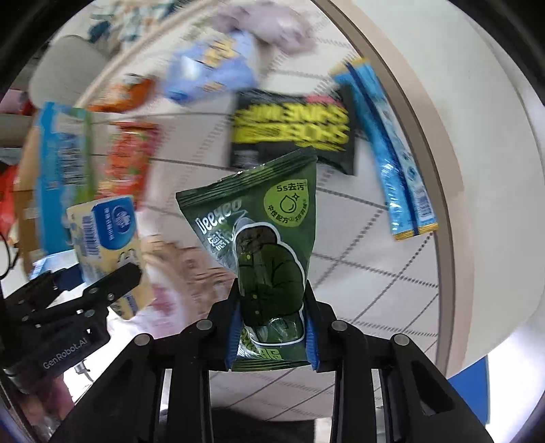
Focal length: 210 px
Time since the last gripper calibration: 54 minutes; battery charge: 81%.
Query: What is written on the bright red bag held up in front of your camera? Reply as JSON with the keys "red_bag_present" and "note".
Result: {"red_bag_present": false, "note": "The bag held up in front of the camera is dark green, not bright red."}
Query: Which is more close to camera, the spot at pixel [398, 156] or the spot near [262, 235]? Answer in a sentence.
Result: It looks like the spot near [262, 235] is nearer.
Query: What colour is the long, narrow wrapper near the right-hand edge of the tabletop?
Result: The long, narrow wrapper is mostly blue.
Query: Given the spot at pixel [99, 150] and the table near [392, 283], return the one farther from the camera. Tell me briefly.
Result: The spot at pixel [99, 150], I'd say.
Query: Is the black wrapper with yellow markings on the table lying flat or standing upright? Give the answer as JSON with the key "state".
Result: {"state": "lying flat"}
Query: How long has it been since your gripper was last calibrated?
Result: It has been 54 minutes since my gripper was last calibrated.
